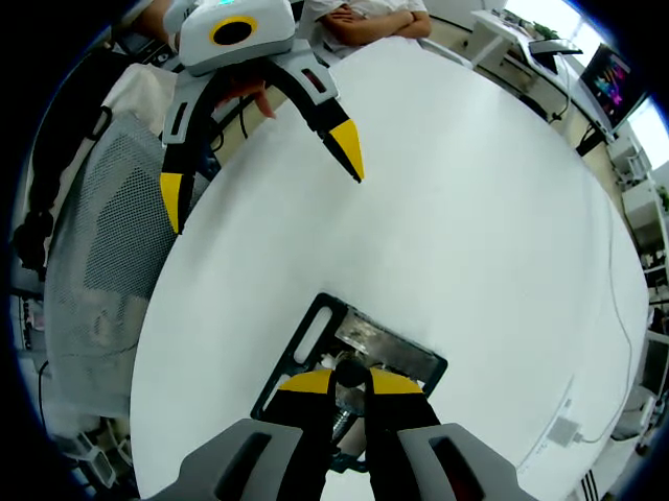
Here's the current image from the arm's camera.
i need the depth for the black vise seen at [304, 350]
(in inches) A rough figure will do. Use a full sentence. The black vise seen at [304, 350] sits 7 inches from the camera.
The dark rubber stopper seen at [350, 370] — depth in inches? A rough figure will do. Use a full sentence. The photo places the dark rubber stopper seen at [350, 370] at a depth of 5 inches.
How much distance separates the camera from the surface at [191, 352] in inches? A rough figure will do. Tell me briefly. The surface at [191, 352] sits 7 inches from the camera.
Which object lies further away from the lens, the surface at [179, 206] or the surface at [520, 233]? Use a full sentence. Between the surface at [179, 206] and the surface at [520, 233], the more distant from the lens is the surface at [520, 233].
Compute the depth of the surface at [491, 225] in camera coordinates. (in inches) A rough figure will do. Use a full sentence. The distance from the camera to the surface at [491, 225] is 8 inches.
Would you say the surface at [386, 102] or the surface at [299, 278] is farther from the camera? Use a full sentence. Of the surface at [386, 102] and the surface at [299, 278], the one sitting further away is the surface at [386, 102].
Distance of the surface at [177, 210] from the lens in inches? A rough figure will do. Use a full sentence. The range from the camera to the surface at [177, 210] is 5 inches.
